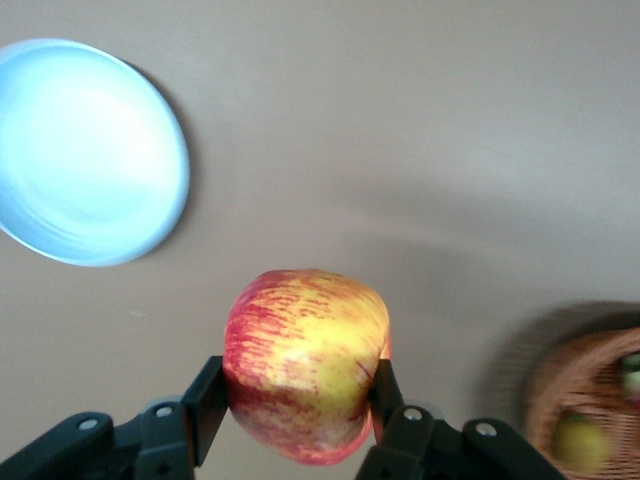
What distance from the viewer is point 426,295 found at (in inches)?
16.78

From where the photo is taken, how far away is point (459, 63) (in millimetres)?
365

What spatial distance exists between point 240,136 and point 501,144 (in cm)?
25.9

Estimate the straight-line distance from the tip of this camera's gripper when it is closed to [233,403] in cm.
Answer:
3.0

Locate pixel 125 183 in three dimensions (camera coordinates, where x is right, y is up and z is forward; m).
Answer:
(-0.191, 0.059, 0.372)

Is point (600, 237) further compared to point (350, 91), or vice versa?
point (600, 237)

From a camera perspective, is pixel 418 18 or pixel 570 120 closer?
pixel 418 18

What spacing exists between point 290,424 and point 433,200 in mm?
314

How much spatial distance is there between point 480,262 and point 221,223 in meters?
0.278

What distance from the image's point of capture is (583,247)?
41.8cm

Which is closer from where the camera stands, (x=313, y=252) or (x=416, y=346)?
(x=313, y=252)

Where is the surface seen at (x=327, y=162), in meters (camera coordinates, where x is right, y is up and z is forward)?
(0.004, 0.081, 0.384)

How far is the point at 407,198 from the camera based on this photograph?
397mm

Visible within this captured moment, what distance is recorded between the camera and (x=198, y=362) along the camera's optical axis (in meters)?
0.436

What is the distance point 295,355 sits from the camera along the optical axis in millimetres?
130

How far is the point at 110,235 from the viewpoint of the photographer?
0.381 metres

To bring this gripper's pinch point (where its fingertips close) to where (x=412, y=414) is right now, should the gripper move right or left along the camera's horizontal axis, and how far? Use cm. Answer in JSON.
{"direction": "right", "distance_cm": 3.7}

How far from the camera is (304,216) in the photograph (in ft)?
1.303

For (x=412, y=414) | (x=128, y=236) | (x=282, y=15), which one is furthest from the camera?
(x=128, y=236)

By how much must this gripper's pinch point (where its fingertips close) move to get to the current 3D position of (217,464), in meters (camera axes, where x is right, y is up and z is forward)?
(-0.120, -0.209, 0.309)

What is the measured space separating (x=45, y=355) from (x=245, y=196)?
11.38 inches

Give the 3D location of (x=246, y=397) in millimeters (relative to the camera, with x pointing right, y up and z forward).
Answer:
(-27, -54, 137)

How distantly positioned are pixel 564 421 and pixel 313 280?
0.427 metres

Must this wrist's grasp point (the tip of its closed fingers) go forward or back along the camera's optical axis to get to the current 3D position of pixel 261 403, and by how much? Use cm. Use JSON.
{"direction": "back", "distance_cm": 3.1}

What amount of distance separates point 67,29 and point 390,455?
427 millimetres

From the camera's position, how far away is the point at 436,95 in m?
0.371

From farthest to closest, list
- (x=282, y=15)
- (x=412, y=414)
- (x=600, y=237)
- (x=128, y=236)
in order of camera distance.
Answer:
(x=600, y=237) → (x=128, y=236) → (x=282, y=15) → (x=412, y=414)
